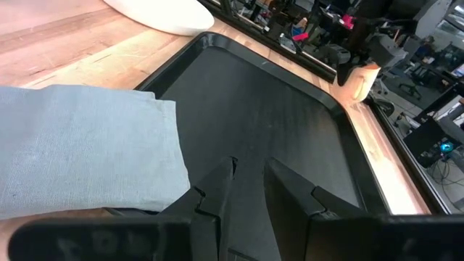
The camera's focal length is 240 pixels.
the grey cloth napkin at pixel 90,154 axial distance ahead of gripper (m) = 0.07
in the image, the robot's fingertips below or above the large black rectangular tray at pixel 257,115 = below
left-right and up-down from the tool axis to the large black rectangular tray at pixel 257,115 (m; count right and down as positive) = 0.03, 0.05
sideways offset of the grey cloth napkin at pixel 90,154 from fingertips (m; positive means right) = -0.12
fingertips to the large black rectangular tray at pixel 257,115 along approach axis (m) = 0.26
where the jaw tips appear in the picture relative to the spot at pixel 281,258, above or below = above
